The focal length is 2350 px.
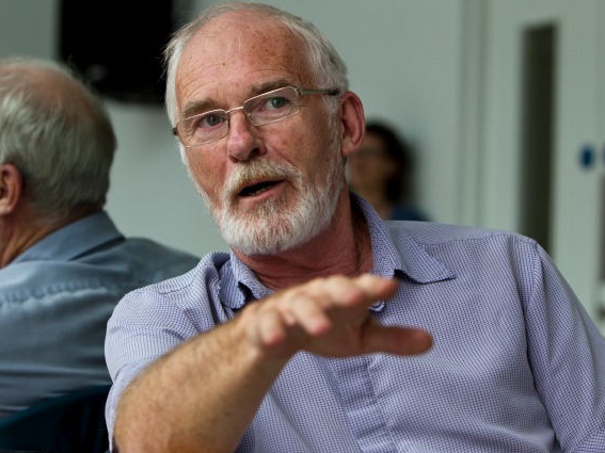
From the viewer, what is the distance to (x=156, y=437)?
286 centimetres

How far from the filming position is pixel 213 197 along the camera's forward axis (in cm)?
394

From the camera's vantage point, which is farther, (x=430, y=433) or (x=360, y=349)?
(x=430, y=433)

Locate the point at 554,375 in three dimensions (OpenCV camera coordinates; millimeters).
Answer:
(395, 234, 3686)

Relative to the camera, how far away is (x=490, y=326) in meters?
3.69

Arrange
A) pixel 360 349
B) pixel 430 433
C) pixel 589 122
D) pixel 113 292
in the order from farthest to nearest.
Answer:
pixel 589 122 → pixel 113 292 → pixel 430 433 → pixel 360 349

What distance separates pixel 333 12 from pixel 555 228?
201 centimetres

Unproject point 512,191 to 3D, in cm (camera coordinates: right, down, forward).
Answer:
(90, -15, 1009)

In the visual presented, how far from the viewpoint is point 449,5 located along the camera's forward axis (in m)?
10.2

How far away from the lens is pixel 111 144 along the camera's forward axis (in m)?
5.55

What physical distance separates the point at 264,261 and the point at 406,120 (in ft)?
22.3

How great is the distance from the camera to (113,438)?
311 cm

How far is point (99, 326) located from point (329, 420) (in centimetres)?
152

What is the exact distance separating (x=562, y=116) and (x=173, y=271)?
465 centimetres

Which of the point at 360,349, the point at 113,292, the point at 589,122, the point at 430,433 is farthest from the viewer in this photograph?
the point at 589,122

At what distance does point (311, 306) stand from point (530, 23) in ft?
25.9

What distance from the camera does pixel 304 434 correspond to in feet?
11.3

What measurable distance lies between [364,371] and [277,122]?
0.57m

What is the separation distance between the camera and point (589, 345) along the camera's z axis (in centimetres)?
378

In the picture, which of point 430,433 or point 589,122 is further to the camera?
point 589,122

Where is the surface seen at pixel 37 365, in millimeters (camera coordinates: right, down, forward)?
(-535, 280, 4736)

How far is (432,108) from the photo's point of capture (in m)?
10.4
